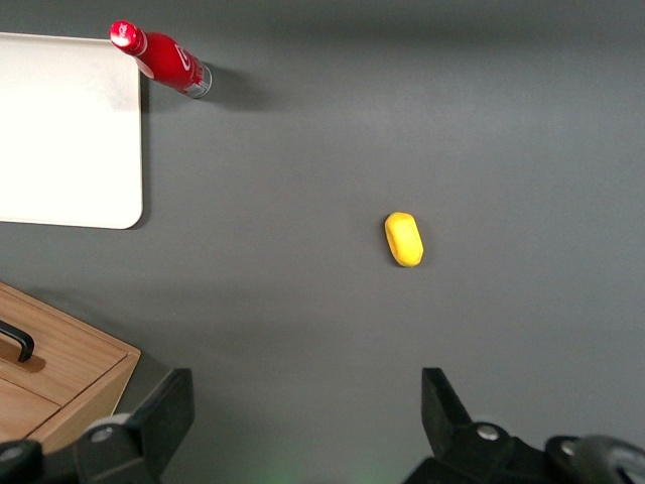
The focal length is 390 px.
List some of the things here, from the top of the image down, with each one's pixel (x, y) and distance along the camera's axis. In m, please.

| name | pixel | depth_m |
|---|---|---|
| red bottle | [158, 56] | 0.420 |
| white rectangular board | [71, 121] | 0.565 |
| yellow soap bar | [405, 243] | 0.545 |
| wooden drawer cabinet | [76, 375] | 0.513 |

